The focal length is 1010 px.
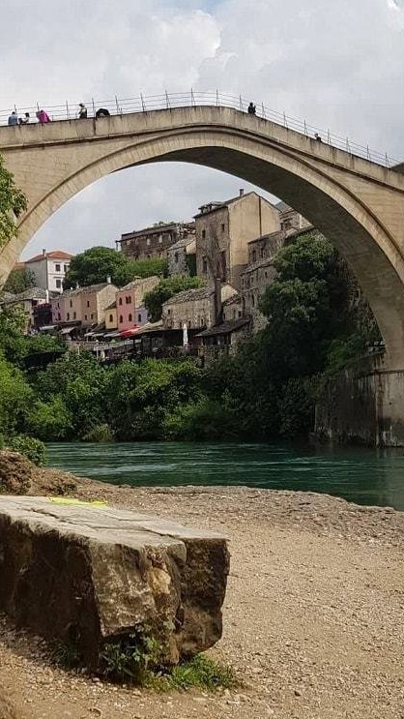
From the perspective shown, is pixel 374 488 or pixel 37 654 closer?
pixel 37 654

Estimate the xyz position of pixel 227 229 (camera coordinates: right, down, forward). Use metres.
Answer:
(1.93, -9.68, 75.66)

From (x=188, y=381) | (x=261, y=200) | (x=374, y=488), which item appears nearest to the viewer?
(x=374, y=488)

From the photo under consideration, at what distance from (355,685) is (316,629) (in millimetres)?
1468

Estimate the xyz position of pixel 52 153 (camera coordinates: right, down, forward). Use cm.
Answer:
(-418, -577, 2850)

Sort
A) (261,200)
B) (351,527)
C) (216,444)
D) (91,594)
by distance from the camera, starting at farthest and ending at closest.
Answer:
(261,200) → (216,444) → (351,527) → (91,594)

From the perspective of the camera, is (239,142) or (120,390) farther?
(120,390)

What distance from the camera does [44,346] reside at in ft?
205

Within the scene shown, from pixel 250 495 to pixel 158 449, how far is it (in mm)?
20939

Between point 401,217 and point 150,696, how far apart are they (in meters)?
35.0

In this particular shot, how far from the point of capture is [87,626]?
4.75m

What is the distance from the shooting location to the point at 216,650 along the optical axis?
5.91 meters

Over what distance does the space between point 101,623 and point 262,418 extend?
44.2 meters

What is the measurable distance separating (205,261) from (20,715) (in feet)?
247

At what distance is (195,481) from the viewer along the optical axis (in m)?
25.3

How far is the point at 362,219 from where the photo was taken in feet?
122

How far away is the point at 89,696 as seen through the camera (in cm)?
444

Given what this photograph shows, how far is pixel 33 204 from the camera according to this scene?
2814cm

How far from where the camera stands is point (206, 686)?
16.4 feet

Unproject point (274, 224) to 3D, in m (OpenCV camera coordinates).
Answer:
(5.62, -10.33, 77.72)

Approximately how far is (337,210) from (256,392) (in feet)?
49.5

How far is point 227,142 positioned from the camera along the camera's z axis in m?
33.3

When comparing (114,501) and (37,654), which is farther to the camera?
(114,501)
